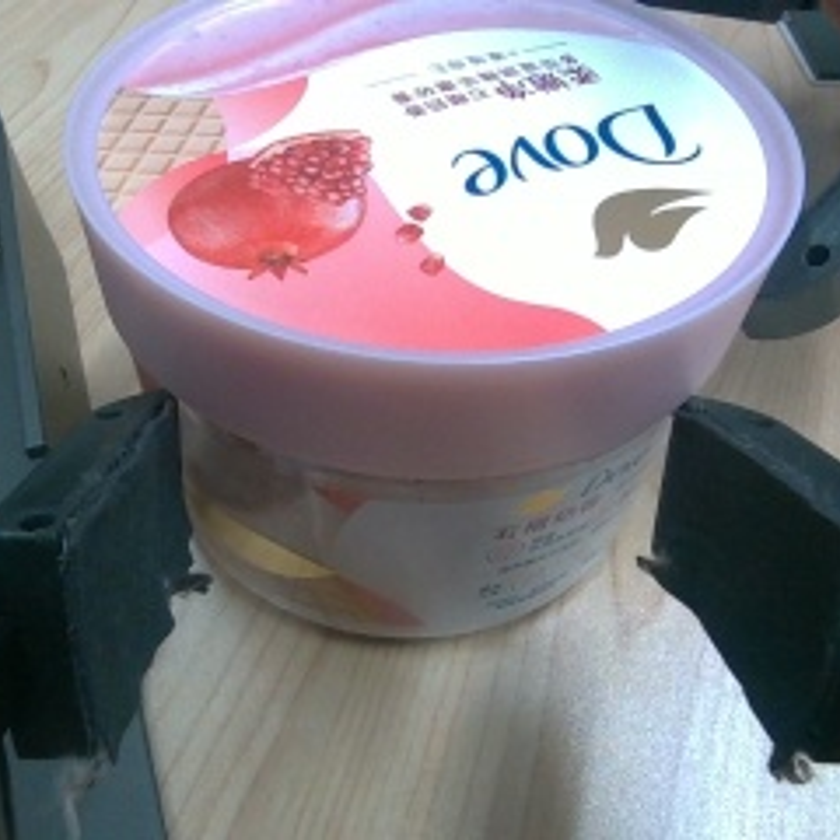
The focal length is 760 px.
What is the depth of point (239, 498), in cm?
9.8
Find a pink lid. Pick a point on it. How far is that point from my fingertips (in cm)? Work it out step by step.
Where the fingertips would meet: at (418, 471), depth ≈ 11.4 cm
Pink lid: at (432, 267), depth ≈ 7.7 cm
Ahead = object depth - fingertip depth = 7.7 - 11.4 = -3.7 cm
Right of the fingertips ≈ -0.2 cm
Down from the fingertips ≈ -2.3 cm
Straight-line distance = √(ahead² + right² + down²) = √((-3.7)² + (-0.2)² + (-2.3)²) = 4.4 cm
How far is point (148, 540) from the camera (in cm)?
8.3
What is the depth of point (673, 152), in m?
0.089
